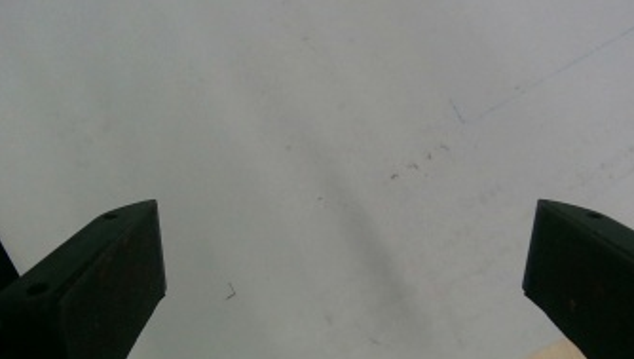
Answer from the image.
Point (x=589, y=261) or point (x=74, y=37), farther from camera?
point (x=74, y=37)
Point (x=224, y=302) or point (x=112, y=327), farther from camera?
point (x=224, y=302)
need distance point (x=112, y=327) to point (x=450, y=253)
17.9 centimeters
What's the range from the camera to point (x=355, y=40)?
21.8 centimeters
I'd like the distance from the camera to point (x=308, y=320).
21.7 centimeters
What depth does the camera see point (x=450, y=253) at?
21.6 centimeters
